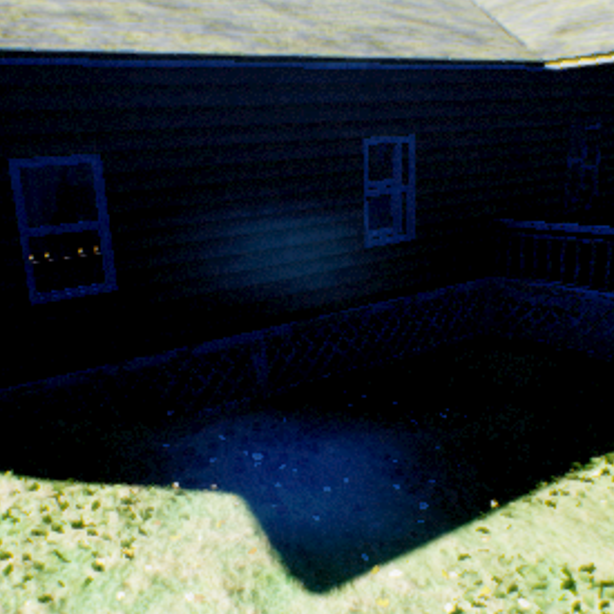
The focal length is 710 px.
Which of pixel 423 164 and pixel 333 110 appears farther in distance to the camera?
pixel 423 164

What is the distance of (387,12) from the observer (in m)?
13.0

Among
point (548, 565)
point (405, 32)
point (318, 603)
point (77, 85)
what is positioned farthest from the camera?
point (405, 32)

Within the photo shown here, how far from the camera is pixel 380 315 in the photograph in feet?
37.5

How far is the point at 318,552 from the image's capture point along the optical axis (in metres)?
6.13

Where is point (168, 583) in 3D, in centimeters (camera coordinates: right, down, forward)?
(-113, 226, 565)

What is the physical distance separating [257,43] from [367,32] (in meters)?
2.68

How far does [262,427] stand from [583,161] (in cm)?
1736

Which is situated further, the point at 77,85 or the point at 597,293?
the point at 597,293

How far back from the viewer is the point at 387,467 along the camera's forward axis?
757cm

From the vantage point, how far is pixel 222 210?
30.6ft

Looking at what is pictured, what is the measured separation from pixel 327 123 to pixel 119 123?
120 inches

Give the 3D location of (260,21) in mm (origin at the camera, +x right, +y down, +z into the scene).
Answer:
(-642, -3809, 9844)

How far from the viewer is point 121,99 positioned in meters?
8.31

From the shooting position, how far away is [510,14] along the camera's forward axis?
1450cm

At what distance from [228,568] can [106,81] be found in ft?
18.0

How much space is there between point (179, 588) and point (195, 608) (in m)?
0.27

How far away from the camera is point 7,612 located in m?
5.27

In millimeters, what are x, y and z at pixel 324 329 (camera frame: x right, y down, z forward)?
(259, 357, 10808)

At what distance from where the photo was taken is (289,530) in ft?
21.1

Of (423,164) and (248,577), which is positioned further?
(423,164)

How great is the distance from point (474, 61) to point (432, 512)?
6.13 metres

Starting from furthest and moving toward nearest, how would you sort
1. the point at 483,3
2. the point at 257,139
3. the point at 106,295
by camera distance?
the point at 483,3, the point at 257,139, the point at 106,295
